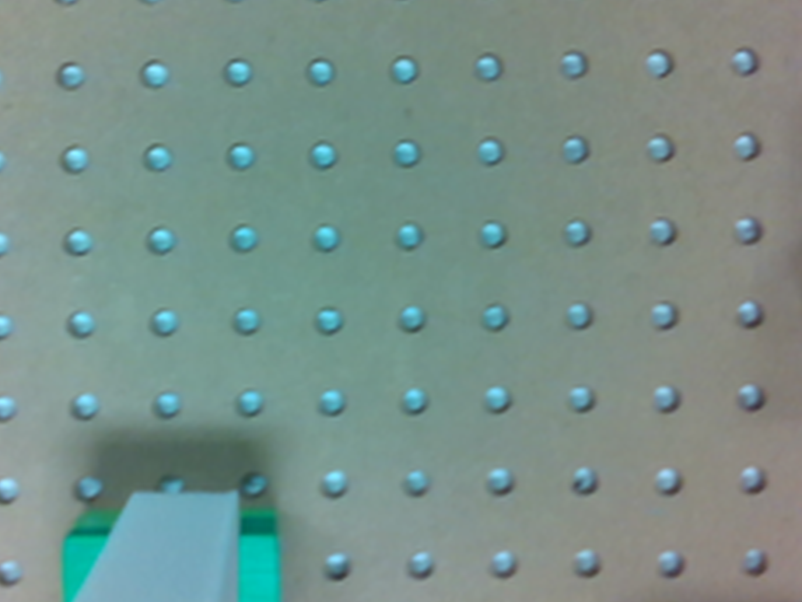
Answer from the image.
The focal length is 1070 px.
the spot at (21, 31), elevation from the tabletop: 0.0 inches
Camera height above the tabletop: 12.6 inches
